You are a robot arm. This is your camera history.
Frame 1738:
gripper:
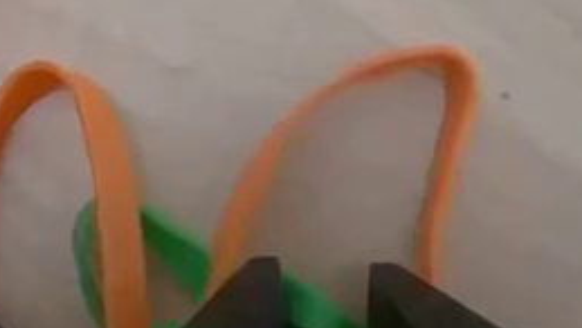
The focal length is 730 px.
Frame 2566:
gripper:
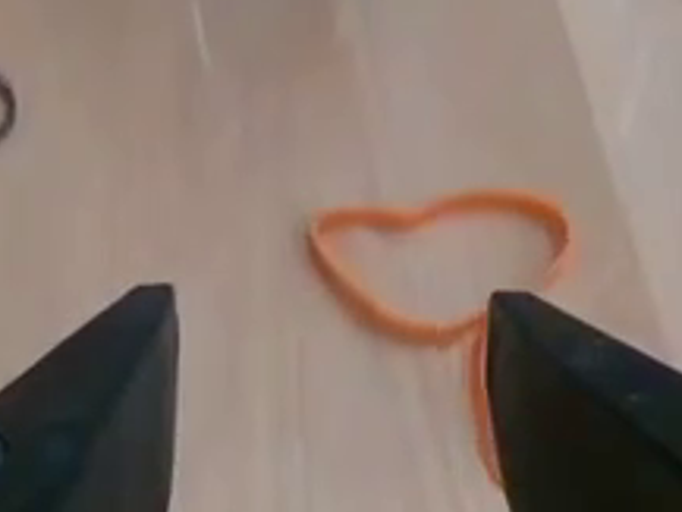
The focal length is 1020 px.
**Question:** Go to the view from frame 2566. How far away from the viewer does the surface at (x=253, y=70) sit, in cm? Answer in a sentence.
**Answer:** The camera sees the surface at (x=253, y=70) at a depth of 28.7 centimeters.

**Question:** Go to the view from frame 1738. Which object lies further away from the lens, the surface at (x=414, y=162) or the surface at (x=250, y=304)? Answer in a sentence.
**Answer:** Seen from the camera, of the surface at (x=414, y=162) and the surface at (x=250, y=304) the further one is the surface at (x=414, y=162).

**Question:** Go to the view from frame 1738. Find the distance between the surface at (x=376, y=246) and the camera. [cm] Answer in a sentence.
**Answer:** The range from the camera to the surface at (x=376, y=246) is 11.3 centimeters.

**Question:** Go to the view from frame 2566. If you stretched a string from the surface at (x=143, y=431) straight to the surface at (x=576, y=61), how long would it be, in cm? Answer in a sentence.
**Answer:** The 3D distance between the surface at (x=143, y=431) and the surface at (x=576, y=61) comes to 25.8 centimeters.

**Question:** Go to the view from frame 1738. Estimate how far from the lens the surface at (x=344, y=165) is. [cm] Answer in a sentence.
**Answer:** The distance from the camera to the surface at (x=344, y=165) comes out to 11.4 centimeters.

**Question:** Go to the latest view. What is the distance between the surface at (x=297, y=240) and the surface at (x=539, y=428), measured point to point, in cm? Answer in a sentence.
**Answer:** From the surface at (x=297, y=240) to the surface at (x=539, y=428) it is 16.4 centimeters.

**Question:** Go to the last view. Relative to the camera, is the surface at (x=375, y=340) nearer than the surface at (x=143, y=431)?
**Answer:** no

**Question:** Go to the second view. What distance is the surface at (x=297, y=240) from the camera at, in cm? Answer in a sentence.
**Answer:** The distance between the lens and the surface at (x=297, y=240) is 25.6 centimeters.

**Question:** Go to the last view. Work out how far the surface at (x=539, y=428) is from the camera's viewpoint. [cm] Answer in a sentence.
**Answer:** Looking through the camera, the surface at (x=539, y=428) is about 9.5 centimeters away.

